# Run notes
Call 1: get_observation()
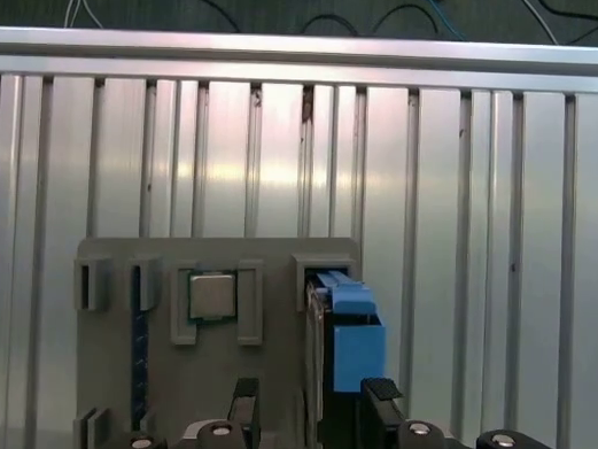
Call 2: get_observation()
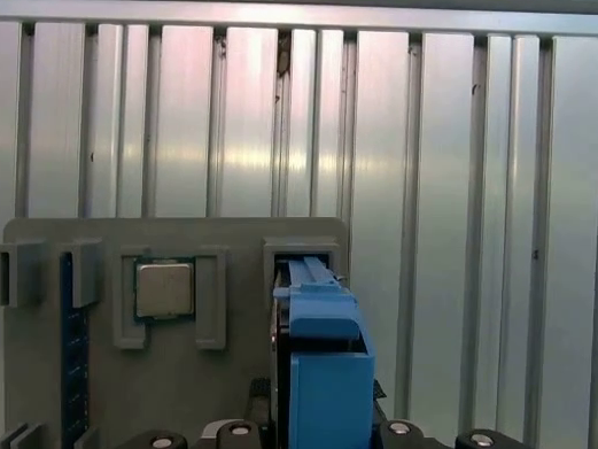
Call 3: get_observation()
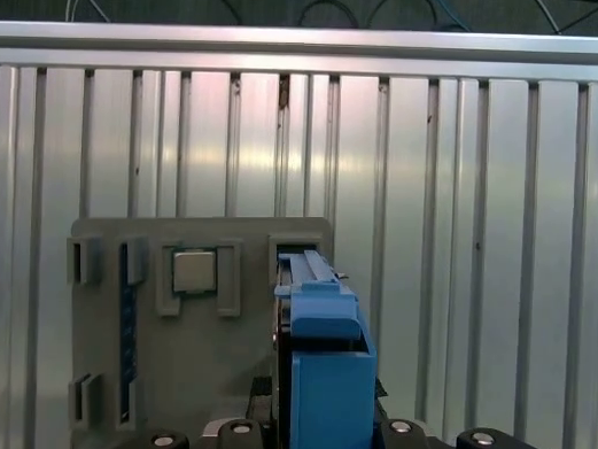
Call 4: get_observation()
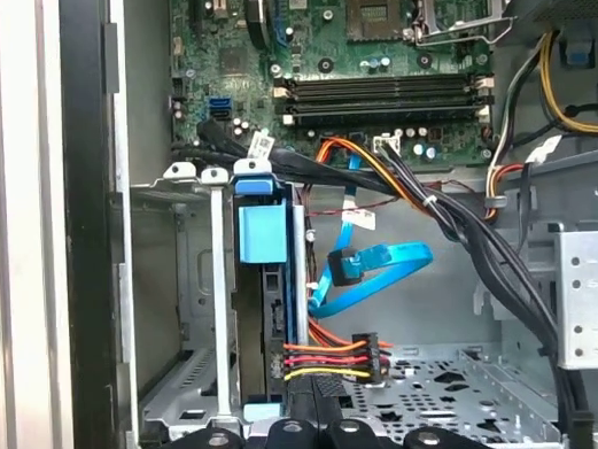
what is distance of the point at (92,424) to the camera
I'd say 19.4 cm.
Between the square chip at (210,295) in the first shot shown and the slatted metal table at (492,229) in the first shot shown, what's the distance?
The distance is about 21.6 cm.
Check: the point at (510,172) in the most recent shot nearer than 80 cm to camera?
yes
